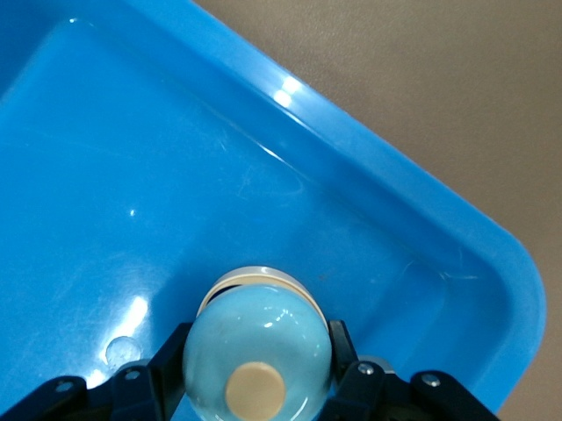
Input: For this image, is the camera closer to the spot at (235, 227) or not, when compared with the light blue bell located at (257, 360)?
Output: No.
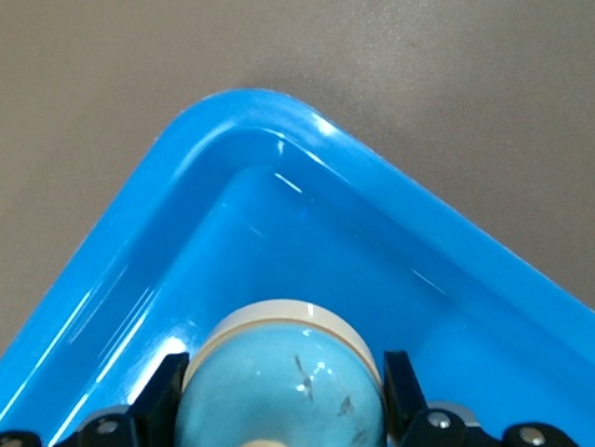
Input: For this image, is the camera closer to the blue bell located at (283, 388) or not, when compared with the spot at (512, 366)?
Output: Yes.
